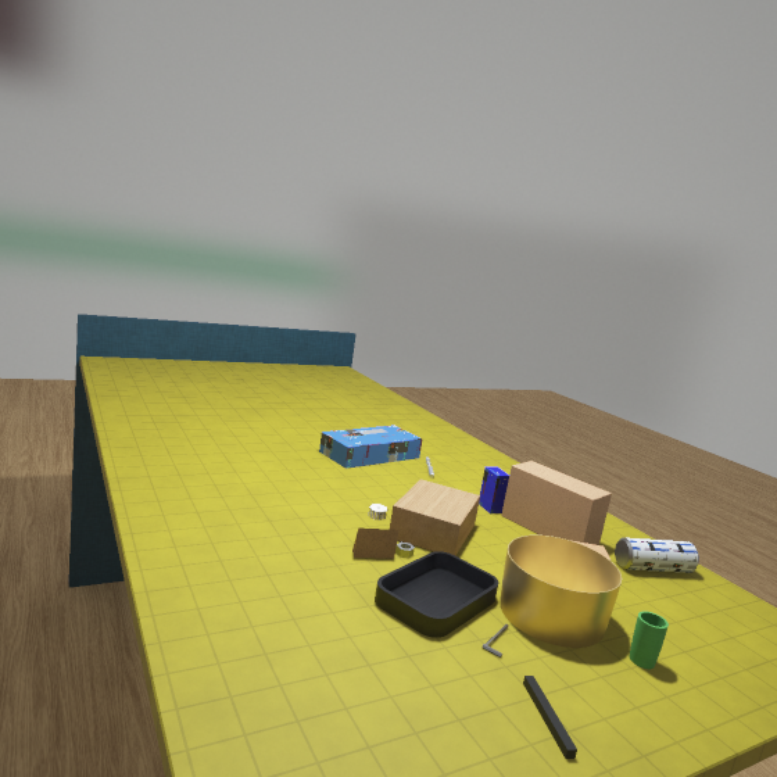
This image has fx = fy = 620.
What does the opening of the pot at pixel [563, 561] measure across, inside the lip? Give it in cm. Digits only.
15.6
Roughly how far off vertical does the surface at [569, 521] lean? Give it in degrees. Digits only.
0
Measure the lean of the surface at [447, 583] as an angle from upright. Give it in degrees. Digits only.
90
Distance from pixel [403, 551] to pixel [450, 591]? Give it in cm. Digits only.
11.4
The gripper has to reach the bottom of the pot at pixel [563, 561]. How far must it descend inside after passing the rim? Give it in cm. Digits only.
7.9
